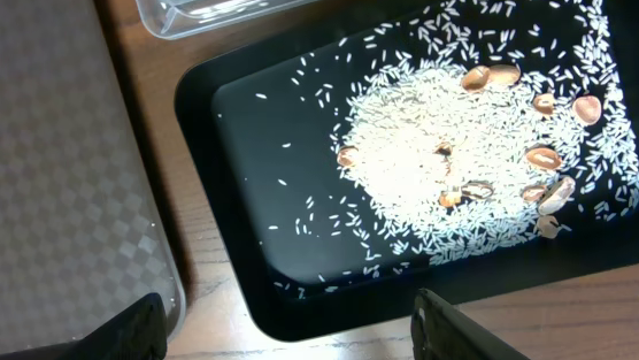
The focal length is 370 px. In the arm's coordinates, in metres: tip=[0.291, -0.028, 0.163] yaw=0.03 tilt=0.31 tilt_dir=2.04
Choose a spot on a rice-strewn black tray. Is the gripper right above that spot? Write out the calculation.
Rice-strewn black tray: pixel (240, 125)
Spot straight below the gripper: (316, 203)
Gap right in the picture ≈ -0.053 m
Gap up in the picture ≈ 0.054 m
Picture right, in the arm's axes = (cos(yaw), sin(yaw)) = (cos(0.03), sin(0.03)) = (1.000, 0.030)
Picture up, in the arm's axes = (-sin(yaw), cos(yaw)) = (-0.030, 1.000)
Move = gap right × picture right + gap up × picture up = -0.053 × (1.000, 0.030) + 0.054 × (-0.030, 1.000) = (-0.055, 0.052) m
Goal = tip + move = (0.291, -0.028) + (-0.055, 0.052) = (0.236, 0.024) m
Length of the move = √((-0.055)² + 0.052²) = 0.076 m
Lined up (within 0.02 m)? 0.076 ≥ 0.02, so no
